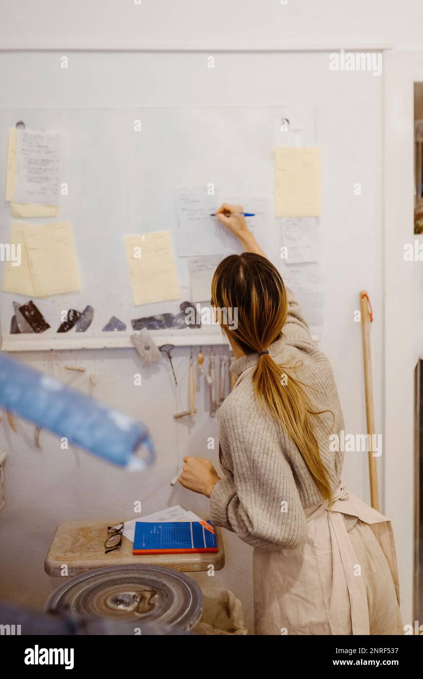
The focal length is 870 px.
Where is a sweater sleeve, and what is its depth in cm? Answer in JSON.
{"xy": [256, 489], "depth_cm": 204.5}
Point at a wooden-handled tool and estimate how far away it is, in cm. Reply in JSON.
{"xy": [368, 392], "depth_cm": 268.3}
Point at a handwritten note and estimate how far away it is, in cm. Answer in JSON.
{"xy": [210, 226], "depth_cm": 263.2}
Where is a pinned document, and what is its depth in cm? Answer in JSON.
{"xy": [32, 173], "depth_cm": 258.0}
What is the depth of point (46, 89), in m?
2.56
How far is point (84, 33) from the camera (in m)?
2.55
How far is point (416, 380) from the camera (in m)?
2.73
